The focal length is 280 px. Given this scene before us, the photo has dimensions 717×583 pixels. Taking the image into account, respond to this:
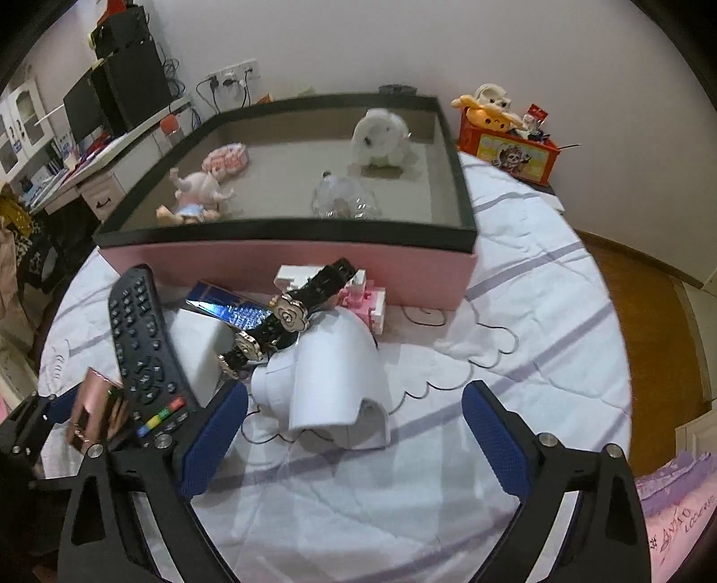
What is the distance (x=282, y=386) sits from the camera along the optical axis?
0.331 feet

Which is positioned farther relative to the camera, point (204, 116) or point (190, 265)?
point (204, 116)

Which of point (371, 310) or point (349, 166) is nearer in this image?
point (371, 310)

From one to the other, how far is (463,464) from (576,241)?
202 millimetres

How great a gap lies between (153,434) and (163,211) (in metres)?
0.151

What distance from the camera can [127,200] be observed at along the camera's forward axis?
177 millimetres

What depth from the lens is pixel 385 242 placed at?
11.8 cm

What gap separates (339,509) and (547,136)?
1095mm

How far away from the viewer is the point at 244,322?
0.478ft

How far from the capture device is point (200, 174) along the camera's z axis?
19.2 cm

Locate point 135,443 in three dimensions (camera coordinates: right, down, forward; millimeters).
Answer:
(-109, 68, 93)

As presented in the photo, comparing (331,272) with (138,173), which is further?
(138,173)

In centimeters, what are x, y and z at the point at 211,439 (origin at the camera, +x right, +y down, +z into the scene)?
(-4.7, 4.4, 7.6)

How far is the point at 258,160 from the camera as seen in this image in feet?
0.870

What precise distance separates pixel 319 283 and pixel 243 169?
233mm

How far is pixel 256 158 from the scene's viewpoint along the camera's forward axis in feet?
0.883

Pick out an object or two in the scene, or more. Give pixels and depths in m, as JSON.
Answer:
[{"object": "pink box", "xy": [287, 265], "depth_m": 0.139}]

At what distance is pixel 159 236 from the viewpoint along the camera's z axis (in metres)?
0.136
